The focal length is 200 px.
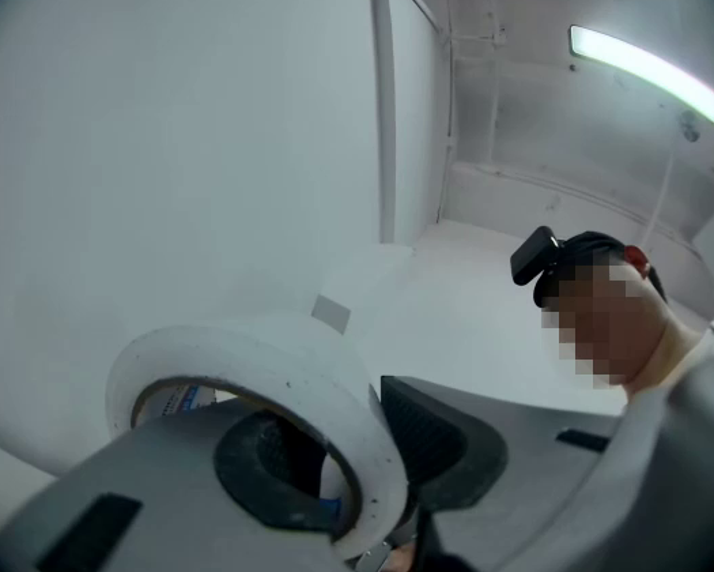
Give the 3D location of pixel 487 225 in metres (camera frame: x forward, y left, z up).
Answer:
(1.685, -1.222, 0.555)

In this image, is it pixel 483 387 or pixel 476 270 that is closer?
pixel 483 387

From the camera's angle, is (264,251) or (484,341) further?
(484,341)

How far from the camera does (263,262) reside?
52.7 centimetres

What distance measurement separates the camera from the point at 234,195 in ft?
1.299

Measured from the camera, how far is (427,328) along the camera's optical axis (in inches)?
39.63

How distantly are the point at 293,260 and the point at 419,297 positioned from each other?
78.4 cm

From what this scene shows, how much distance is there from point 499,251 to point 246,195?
5.687 ft

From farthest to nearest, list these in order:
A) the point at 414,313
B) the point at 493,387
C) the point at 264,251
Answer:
the point at 414,313, the point at 493,387, the point at 264,251

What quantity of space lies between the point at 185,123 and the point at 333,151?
0.449 m

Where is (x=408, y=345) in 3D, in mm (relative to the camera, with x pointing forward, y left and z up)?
(949, -246, -284)

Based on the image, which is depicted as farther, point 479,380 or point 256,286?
point 479,380

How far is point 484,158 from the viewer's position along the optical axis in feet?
4.966

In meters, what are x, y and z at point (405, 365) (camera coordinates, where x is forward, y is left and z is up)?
(0.882, -0.219, -0.359)

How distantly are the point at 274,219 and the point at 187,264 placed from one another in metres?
0.244

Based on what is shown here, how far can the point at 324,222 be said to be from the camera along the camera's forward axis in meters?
0.680

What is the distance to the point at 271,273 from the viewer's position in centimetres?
56.1

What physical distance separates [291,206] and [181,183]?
0.293m

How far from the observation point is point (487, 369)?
82.9 cm

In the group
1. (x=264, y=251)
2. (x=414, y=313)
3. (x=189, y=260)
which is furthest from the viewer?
(x=414, y=313)

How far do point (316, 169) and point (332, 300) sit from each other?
48.0 cm

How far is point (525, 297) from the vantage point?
1097mm

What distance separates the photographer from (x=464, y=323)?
3.317ft
